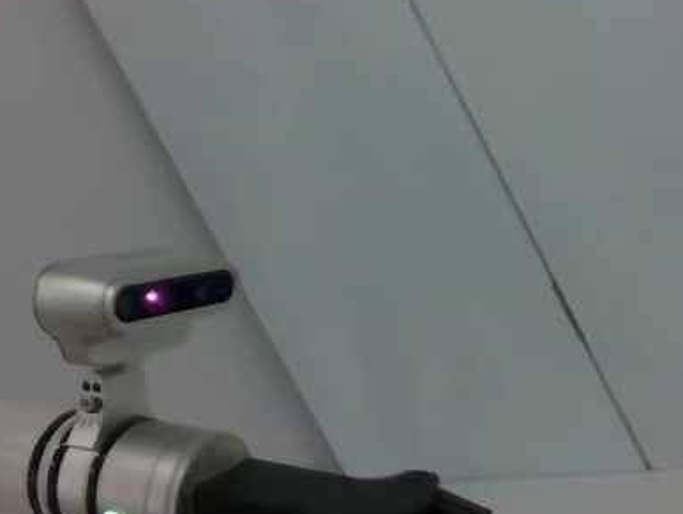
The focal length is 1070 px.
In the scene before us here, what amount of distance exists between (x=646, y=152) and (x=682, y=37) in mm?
76

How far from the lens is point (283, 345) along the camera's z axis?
1075mm

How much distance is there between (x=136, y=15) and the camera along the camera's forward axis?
3.258 feet

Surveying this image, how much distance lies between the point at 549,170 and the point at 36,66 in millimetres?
542

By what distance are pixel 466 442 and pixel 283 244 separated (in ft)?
0.813

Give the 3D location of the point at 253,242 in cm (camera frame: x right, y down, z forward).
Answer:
(-8.4, -1.3, 103.0)

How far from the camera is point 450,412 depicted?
35.43 inches

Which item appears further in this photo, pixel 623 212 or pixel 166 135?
pixel 166 135

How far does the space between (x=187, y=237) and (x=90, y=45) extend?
8.08 inches

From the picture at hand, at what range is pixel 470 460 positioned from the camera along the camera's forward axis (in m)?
0.907

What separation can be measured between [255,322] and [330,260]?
0.687 ft

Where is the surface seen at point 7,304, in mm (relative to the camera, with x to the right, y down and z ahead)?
(-291, 42, 978)

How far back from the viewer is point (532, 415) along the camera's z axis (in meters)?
0.821

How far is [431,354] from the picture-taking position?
0.884 metres

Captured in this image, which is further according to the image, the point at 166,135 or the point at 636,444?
the point at 166,135

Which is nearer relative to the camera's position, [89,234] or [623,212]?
[623,212]

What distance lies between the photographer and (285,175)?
933 millimetres

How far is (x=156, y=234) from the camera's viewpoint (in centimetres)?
107.4

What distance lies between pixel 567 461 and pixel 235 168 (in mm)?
401

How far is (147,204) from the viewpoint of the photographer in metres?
1.073

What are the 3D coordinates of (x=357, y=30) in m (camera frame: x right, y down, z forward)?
(0.012, -0.165, 0.784)
